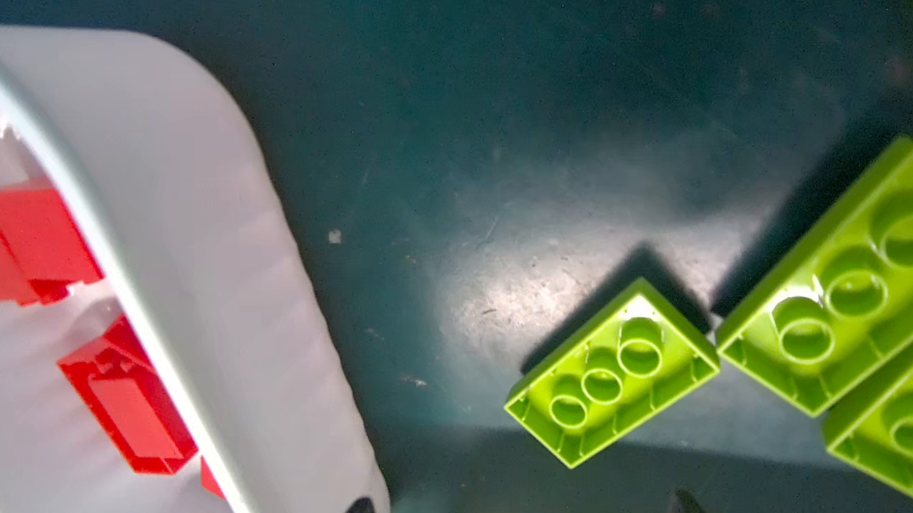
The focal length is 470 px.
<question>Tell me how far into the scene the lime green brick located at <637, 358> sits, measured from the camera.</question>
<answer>Approximately 14.2 centimeters.</answer>
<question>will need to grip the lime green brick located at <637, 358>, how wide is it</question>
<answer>Approximately 3.4 centimeters.</answer>
